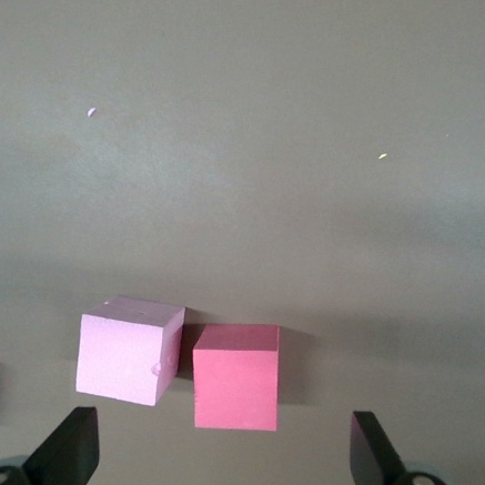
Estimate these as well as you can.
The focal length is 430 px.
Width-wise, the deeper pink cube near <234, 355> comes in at 5.9 cm.
